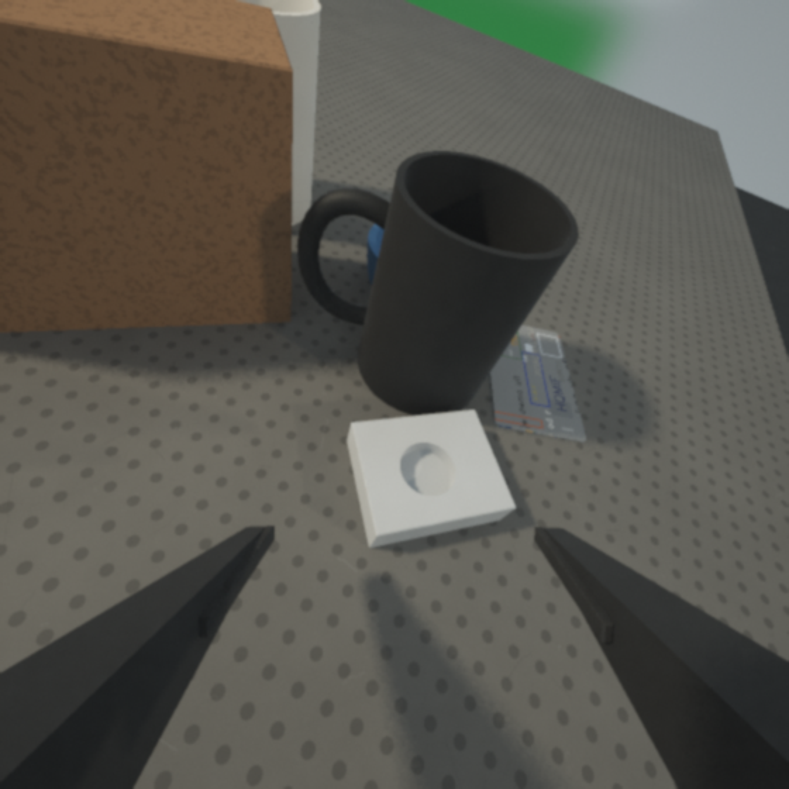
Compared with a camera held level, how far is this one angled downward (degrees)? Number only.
52
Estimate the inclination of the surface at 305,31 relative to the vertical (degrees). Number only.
0
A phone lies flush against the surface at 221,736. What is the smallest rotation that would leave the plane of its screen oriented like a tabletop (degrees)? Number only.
0
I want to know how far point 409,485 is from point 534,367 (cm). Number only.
12.3
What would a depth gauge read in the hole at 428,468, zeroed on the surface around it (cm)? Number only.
0.8
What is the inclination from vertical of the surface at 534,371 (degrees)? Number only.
90
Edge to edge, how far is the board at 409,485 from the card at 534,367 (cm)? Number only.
2.0
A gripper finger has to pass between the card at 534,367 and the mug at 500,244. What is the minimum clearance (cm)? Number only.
0.7
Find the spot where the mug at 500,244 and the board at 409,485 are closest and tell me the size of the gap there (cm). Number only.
0.7
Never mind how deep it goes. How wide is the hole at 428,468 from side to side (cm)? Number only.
2.5
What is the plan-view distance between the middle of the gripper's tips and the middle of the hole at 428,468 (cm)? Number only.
4.2
